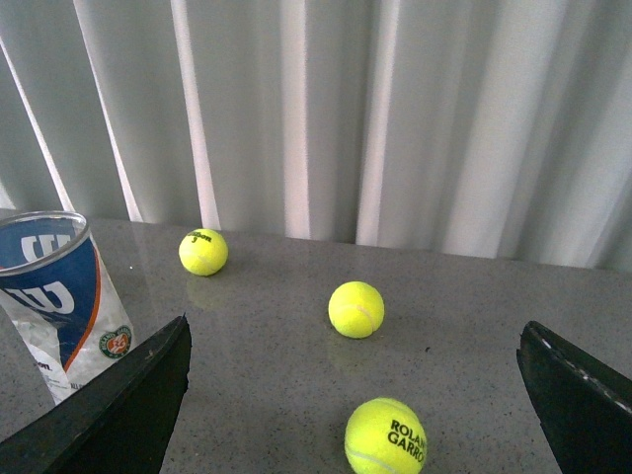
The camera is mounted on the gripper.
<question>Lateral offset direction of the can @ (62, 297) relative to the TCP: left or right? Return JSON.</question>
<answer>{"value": "left"}</answer>
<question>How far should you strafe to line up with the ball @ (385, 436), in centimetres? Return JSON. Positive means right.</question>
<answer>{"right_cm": 4.5}</answer>
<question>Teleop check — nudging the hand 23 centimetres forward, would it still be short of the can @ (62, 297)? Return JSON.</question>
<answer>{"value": false}</answer>
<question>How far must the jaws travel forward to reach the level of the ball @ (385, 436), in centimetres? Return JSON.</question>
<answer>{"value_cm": 10.9}</answer>
